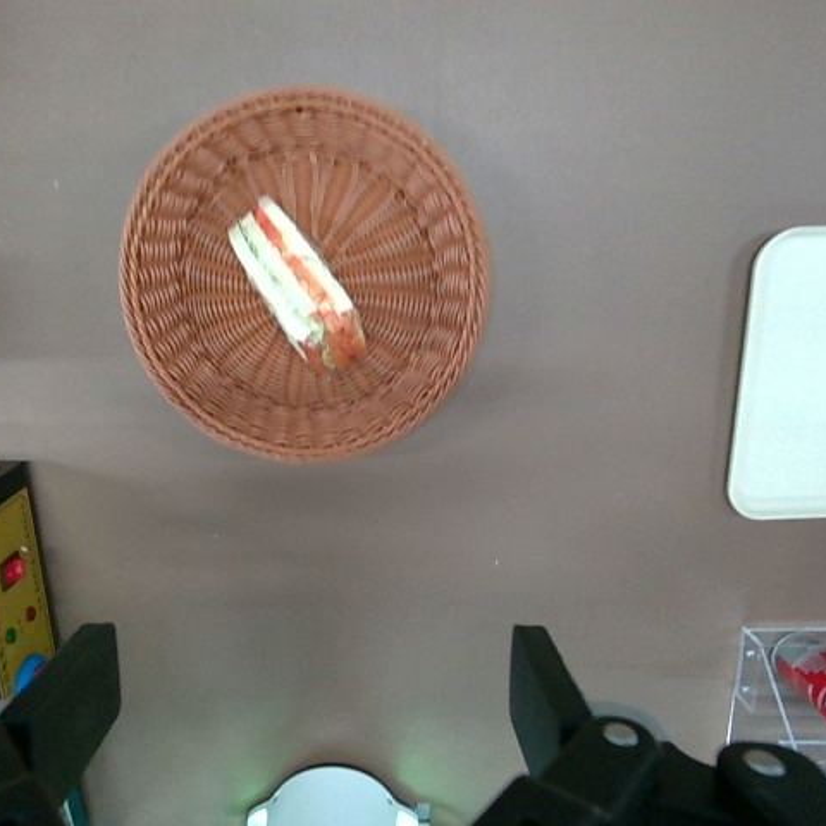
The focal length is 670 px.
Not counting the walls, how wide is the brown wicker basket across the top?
27 cm.

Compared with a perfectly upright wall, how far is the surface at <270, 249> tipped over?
43°.

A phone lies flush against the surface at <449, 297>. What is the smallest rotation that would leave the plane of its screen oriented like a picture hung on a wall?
37°.

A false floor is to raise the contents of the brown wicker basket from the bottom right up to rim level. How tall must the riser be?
4 cm.

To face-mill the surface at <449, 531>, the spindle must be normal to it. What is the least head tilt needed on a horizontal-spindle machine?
90°.

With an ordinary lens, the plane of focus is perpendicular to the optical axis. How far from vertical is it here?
75°.

